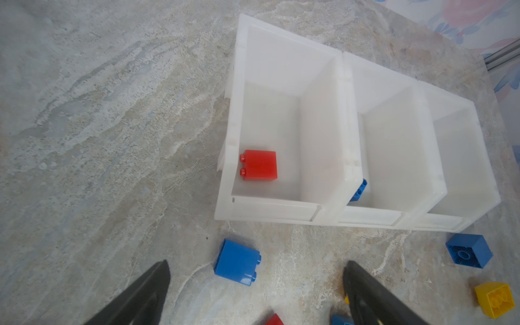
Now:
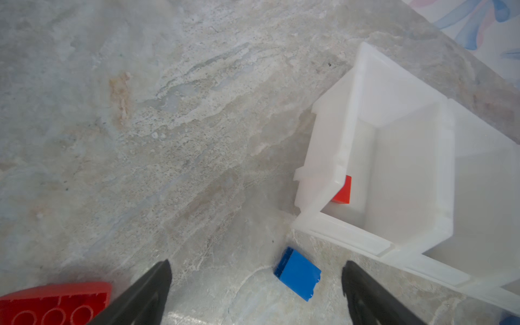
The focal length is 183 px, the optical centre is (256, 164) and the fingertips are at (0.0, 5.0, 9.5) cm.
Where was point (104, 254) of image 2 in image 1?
[4, 311]
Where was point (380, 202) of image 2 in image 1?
[308, 169]
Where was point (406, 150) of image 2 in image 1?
[318, 111]
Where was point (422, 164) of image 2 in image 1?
[330, 121]
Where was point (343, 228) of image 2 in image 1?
[267, 204]
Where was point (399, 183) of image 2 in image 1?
[318, 145]
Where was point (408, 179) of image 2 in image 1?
[323, 139]
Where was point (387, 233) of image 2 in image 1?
[315, 196]
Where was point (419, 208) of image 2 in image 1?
[333, 165]
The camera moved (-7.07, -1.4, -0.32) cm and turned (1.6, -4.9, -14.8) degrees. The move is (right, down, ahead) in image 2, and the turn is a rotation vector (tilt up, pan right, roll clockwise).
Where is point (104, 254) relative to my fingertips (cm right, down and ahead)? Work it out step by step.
In image 1: (4, 311)
Lens distortion: small, but non-square pixels can throw off triangulation
Depth ≈ 15.6 cm
Right of the camera ≈ -13.0 cm
Down from the camera ≈ 7.2 cm
Offset = (right, down, depth) − fingertips = (-13.0, 7.2, 15.6) − (0.0, 5.0, 9.5) = (-13.0, 2.2, 6.1) cm
Would closing now pinch that exact spot? no
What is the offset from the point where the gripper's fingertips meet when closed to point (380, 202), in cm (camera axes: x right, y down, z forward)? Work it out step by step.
In image 1: (308, 169)
Lens distortion: small
Corrected for the turn = (308, 169) rotated by (-1.6, 4.9, 14.8) degrees = (322, 190)
Parallax in x = 322 − 380 = -58 px
Pixels from centre = 322 − 256 = 66 px
Depth = (focal length × move right − pixels from centre × move ahead) / parallax = (183 × (-7.07) − 66 × (-0.32)) / (-58) = (-1293.81 − (-21.12)) / (-58) = -1272.69 / (-58) = 21.9 cm
Right of the camera ≈ 14.8 cm
Down from the camera ≈ 4.3 cm
Offset = (right, down, depth) − fingertips = (14.8, 4.3, 21.9) − (0.0, 5.0, 9.5) = (14.8, -0.7, 12.4) cm
Would closing now pinch that exact spot? no
